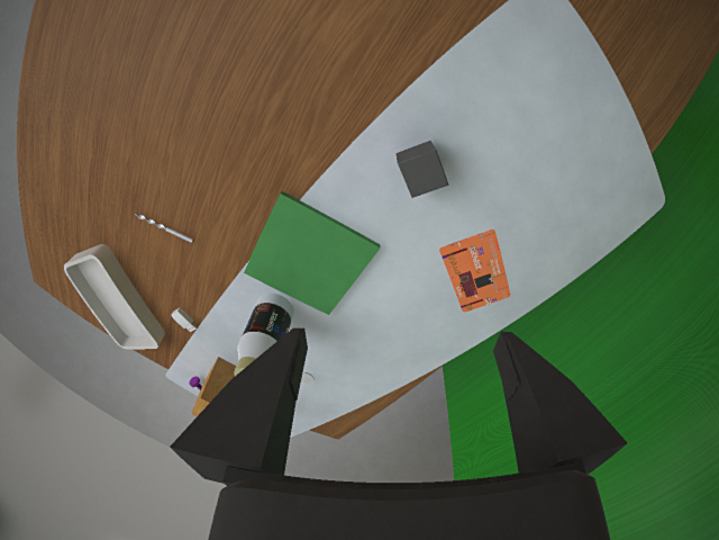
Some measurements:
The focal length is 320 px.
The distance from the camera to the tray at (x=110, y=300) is 36.1 cm.
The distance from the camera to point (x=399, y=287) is 31.2 cm.
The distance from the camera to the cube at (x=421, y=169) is 21.4 cm.
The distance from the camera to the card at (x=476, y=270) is 29.3 cm.
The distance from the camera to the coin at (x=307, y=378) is 41.2 cm.
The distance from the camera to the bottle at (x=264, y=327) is 28.9 cm.
